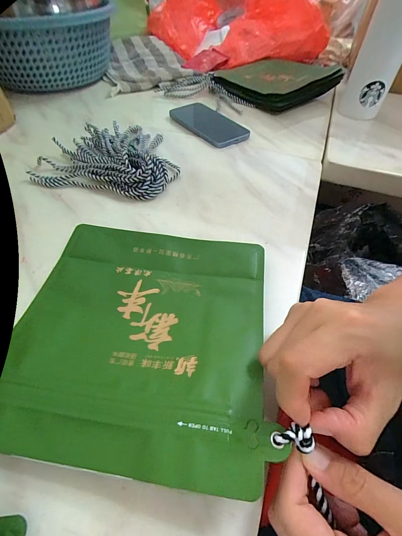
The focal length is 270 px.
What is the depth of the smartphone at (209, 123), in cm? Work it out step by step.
Opposite edges: (177, 107), (239, 143)
True size parallel to the image plane ≈ 12.2 cm
Size in pixels = √((239 − 177)² + (143 − 107)²) = 72 px
Distance = focal length × true size ÷ size in pixels = 270 × 12.2 ÷ 72 = 45.8 cm
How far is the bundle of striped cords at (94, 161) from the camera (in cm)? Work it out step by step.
Opposite edges: (38, 157), (177, 177)
True size parallel to the image plane ≈ 19.4 cm
Size in pixels = √((177 − 38)² + (177 − 157)²) = 140 px
Distance = focal length × true size ÷ size in pixels = 270 × 19.4 ÷ 140 = 37.4 cm
